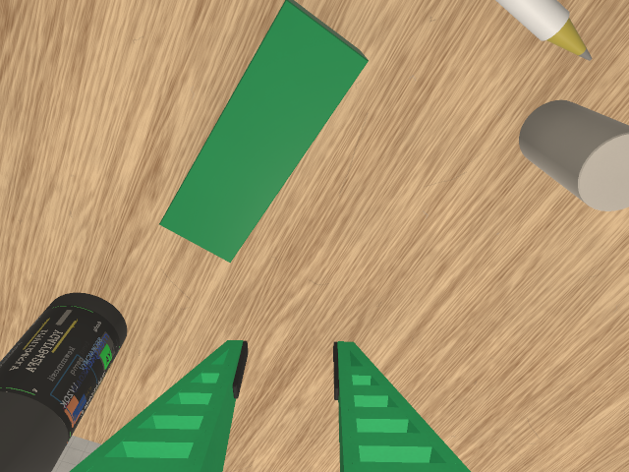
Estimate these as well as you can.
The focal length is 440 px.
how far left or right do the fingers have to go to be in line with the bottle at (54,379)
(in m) 0.152m to the left
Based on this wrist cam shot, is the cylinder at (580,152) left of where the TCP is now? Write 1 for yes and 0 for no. 0
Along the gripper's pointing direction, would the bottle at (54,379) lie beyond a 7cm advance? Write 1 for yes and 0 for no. 1
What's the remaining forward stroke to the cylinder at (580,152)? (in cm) Approximately 10.4cm
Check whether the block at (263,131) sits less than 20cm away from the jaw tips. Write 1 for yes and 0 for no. 1
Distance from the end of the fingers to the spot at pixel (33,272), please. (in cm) Approximately 27.2cm
